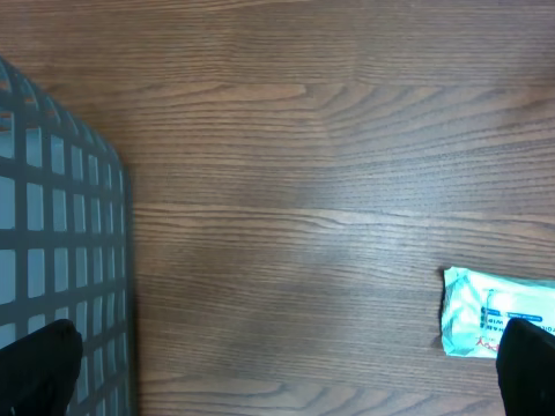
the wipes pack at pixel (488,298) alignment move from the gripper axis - 17.7 centimetres to the right, 13.4 centimetres down
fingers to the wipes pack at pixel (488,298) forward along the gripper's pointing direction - 17.9 centimetres
